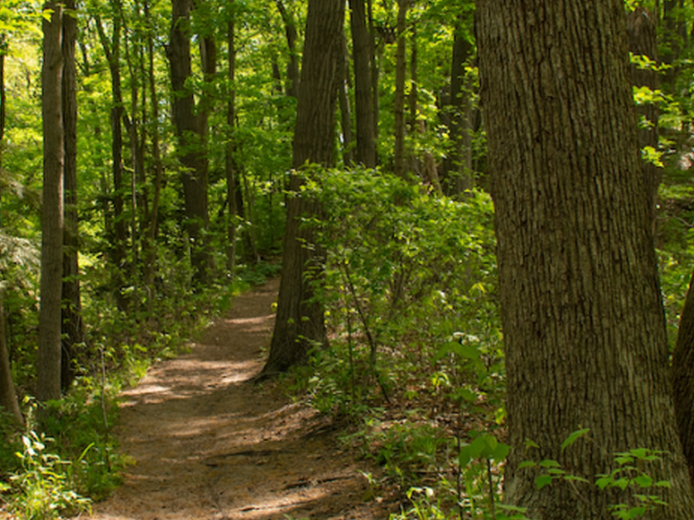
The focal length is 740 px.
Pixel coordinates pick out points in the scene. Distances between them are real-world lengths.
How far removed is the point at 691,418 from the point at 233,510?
3.64 meters

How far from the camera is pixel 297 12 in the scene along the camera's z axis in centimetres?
2287

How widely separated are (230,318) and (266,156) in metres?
6.49

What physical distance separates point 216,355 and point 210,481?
20.9ft

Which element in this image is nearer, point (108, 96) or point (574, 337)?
point (574, 337)

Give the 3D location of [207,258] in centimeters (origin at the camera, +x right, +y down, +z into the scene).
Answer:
(-362, -5, 1877)

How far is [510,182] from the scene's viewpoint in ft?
9.76

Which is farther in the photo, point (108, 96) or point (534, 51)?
point (108, 96)

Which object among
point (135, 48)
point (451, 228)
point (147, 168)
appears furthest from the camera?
point (147, 168)

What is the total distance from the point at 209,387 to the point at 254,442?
3.00 m

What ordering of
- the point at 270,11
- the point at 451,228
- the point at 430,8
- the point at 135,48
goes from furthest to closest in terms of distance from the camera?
the point at 270,11
the point at 135,48
the point at 430,8
the point at 451,228

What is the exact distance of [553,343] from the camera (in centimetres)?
294

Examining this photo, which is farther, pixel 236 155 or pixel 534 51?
pixel 236 155

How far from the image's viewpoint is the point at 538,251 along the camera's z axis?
2.93m

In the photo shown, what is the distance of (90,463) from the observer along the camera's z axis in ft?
21.2

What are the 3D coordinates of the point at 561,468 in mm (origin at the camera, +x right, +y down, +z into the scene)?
(791, 775, 2859)

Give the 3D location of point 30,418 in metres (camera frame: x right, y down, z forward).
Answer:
(-3.08, 1.54, 7.04)

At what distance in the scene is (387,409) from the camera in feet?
23.1

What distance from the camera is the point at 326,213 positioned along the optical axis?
7977 mm

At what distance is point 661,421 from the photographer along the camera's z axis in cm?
298

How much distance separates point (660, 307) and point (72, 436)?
19.6ft

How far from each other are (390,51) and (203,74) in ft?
15.2

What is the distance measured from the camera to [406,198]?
802 centimetres
